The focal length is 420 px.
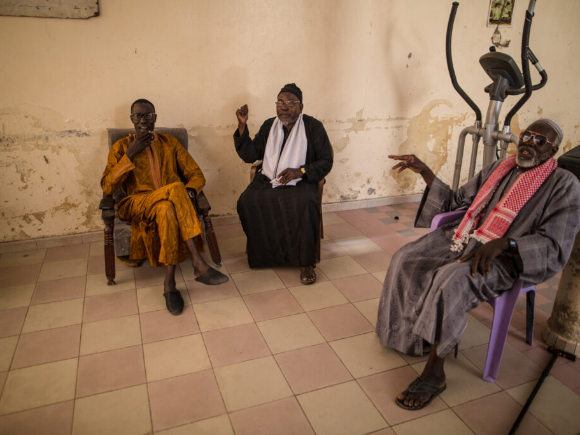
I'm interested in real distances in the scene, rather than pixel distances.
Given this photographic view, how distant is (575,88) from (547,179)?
12.4 ft

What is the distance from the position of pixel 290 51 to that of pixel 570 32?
322cm

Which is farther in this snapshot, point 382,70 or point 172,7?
point 382,70

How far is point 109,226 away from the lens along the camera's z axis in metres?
2.88

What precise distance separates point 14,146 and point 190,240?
164cm

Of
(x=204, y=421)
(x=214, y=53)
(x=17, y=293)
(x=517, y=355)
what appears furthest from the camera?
(x=214, y=53)

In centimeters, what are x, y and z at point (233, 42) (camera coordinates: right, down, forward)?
(-48, -147, 356)

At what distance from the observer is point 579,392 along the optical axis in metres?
2.06

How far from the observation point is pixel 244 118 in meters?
3.21

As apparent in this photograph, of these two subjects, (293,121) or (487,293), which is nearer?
(487,293)

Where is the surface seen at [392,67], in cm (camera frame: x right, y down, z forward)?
(101, -148, 415)

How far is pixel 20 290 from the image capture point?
115 inches

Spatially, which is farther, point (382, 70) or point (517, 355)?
point (382, 70)

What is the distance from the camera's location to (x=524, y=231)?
203cm

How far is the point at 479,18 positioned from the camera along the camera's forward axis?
4.24 metres

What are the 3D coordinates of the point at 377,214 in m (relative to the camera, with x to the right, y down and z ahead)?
(0.91, -0.03, 4.41)

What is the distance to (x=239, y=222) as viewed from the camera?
4.13 m

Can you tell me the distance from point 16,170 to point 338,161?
2816 millimetres

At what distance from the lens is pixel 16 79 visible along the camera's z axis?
312cm

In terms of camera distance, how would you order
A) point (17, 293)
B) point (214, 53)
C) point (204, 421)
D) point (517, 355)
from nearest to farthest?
point (204, 421) → point (517, 355) → point (17, 293) → point (214, 53)

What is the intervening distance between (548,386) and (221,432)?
1.61 m

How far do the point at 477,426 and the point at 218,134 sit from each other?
9.58 ft

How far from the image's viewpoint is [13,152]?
129 inches
